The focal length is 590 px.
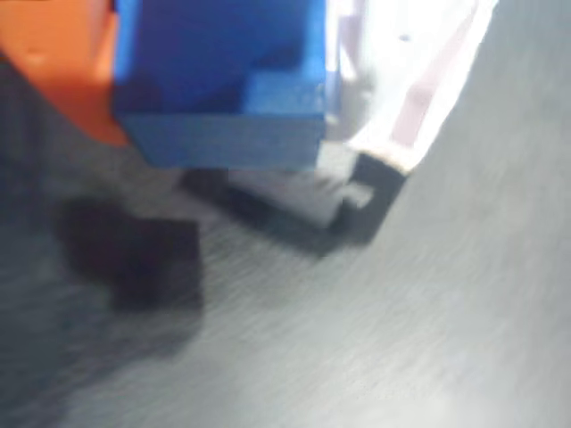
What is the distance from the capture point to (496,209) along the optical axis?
160mm

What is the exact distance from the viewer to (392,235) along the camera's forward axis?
15.8 centimetres

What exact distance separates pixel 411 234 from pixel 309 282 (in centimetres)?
3.1

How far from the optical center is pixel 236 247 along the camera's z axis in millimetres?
158

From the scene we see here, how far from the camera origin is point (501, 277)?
0.530 feet

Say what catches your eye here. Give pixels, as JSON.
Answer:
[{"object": "blue cube", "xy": [220, 84]}, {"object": "white box", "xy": [393, 99]}]

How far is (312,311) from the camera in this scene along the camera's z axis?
0.16 m

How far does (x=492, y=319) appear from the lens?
16.3 centimetres

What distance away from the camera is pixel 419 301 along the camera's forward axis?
6.34 inches

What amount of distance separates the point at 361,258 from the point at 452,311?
0.099 ft

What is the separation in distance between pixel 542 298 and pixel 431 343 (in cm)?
3.5

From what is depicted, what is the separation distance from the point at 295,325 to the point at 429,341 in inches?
1.49

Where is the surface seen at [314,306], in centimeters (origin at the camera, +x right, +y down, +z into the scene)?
(0.2, 2.6, 16.1)

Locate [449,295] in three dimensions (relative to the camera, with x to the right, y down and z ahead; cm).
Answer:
(4.0, 2.3, 16.1)

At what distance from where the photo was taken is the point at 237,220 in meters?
0.16
